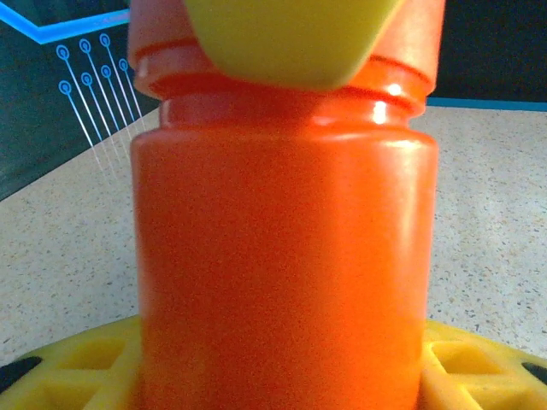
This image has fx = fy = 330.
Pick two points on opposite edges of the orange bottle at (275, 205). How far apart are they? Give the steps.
True span: about 4.9 cm
Edge pixels: (134, 205), (433, 205)
Span in pixels = 433 - 134 = 299 px
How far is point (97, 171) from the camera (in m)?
0.418
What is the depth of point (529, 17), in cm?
44.9
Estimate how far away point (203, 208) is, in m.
0.047
